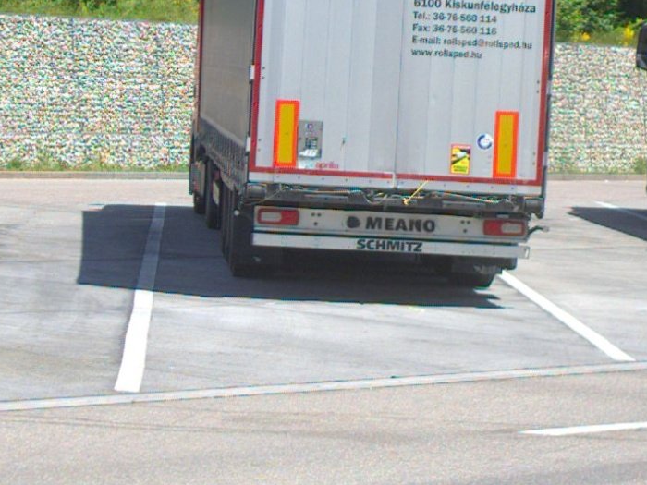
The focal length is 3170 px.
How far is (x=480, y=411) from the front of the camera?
1790 centimetres

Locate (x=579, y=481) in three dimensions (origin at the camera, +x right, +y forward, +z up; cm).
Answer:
(113, 1396, -104)

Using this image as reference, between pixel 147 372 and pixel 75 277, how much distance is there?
797 centimetres

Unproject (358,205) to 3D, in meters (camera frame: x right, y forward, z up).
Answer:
(0.31, 28.10, 0.32)

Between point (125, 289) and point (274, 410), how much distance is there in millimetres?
9287

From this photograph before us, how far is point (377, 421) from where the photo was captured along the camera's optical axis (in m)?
17.2

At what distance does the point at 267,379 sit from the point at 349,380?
22.2 inches

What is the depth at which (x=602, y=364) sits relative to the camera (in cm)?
2240

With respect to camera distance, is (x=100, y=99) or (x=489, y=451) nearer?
(x=489, y=451)

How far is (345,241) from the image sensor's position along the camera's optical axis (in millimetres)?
26830

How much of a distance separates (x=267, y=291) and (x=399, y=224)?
1350 mm

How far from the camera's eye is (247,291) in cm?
2741

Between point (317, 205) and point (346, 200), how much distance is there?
6.29ft

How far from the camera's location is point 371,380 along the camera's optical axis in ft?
67.4

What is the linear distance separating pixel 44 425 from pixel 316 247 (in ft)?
42.6

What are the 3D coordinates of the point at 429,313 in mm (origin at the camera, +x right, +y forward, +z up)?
(874, 26338, -589)

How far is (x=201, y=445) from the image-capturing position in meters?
15.6

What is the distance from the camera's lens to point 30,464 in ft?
48.0

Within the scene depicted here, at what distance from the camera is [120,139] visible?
2145 inches
